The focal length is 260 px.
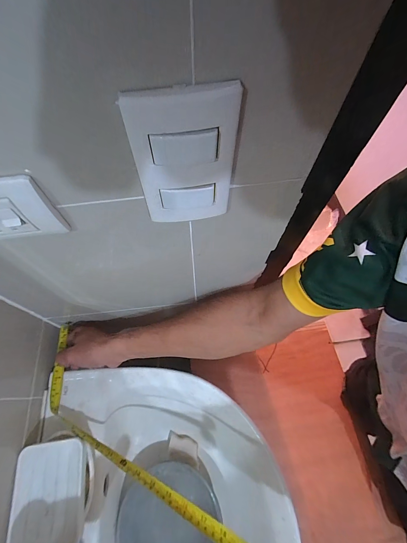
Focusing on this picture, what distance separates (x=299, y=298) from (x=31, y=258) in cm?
30.9

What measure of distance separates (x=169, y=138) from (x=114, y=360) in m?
0.40

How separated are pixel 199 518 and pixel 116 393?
0.23m

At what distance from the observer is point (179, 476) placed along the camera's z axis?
0.51 m

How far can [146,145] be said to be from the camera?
15.6 cm

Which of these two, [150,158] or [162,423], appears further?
[162,423]

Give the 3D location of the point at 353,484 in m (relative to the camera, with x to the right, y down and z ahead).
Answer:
(0.343, 0.489, 0.670)

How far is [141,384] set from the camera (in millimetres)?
500

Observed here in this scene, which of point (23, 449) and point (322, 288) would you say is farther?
point (23, 449)

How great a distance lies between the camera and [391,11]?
0.12 metres

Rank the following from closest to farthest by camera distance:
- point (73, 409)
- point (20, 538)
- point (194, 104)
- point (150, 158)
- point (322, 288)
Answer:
1. point (194, 104)
2. point (150, 158)
3. point (322, 288)
4. point (20, 538)
5. point (73, 409)

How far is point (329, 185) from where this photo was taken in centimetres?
23.2

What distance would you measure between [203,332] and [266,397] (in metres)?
0.45

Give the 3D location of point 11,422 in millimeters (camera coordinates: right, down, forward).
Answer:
(-304, 233, 405)

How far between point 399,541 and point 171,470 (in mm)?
531

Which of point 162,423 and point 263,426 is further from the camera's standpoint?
point 263,426

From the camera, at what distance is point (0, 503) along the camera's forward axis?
356 mm

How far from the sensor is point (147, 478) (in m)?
0.37

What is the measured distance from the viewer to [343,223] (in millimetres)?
288

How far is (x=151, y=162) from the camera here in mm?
169

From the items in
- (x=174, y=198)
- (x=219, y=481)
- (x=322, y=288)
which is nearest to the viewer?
(x=174, y=198)

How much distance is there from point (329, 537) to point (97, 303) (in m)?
0.71

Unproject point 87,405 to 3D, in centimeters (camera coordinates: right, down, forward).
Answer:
(-20.5, 23.1, 45.8)
